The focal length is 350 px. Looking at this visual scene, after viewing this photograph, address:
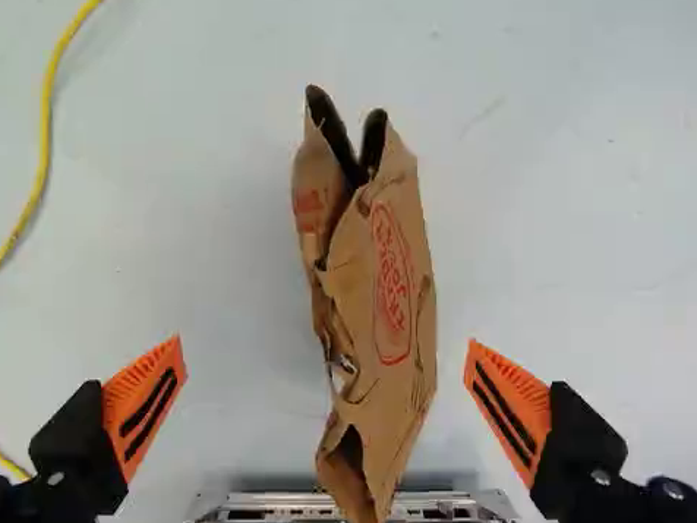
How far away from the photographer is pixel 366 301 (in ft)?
0.913

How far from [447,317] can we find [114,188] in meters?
0.576

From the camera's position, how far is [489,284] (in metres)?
0.593

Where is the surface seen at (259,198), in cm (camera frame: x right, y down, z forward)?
(-13.9, -9.7, 54.0)

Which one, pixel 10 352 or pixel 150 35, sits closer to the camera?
pixel 150 35

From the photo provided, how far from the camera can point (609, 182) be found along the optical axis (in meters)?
0.567

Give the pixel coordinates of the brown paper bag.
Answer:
(385, 289)

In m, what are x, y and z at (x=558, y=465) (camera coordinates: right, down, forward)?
(0.068, 0.066, 0.113)

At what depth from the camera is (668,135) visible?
55.5 centimetres

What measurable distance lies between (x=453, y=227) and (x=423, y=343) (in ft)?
0.672

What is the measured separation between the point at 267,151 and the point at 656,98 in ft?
1.917

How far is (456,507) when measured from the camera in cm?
58.9

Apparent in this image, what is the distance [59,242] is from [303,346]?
1.429 ft

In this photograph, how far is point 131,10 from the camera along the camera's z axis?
0.477m

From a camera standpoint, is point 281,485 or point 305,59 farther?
point 281,485

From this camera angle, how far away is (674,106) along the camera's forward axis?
0.546 meters

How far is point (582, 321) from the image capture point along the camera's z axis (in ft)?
2.017

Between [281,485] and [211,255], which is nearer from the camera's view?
[211,255]
